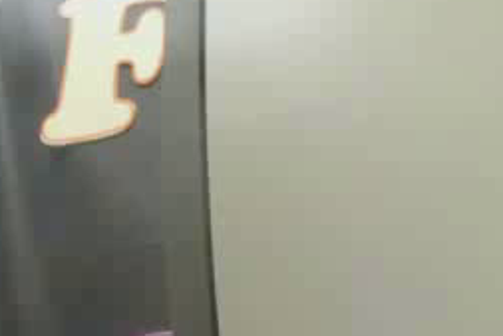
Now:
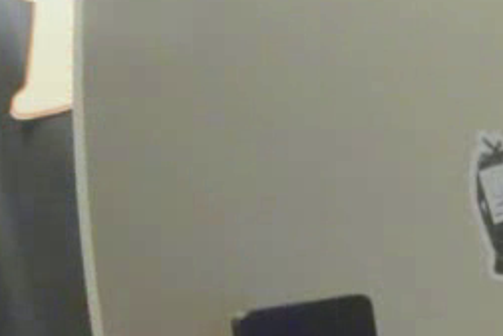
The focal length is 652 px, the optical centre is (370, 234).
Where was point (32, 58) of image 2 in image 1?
[66, 79]
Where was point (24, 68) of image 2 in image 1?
[57, 89]
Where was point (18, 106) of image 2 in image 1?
[49, 130]
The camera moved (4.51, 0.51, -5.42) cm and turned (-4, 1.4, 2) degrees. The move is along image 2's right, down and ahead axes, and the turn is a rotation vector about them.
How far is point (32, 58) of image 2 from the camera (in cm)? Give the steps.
Same point in image 1: (66, 79)
Lens distortion: too large to triangulate
Depth by eye ≈ 88.8 cm
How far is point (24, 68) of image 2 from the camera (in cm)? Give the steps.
Same point in image 1: (57, 89)
Lens distortion: too large to triangulate
Depth by eye ≈ 88.8 cm
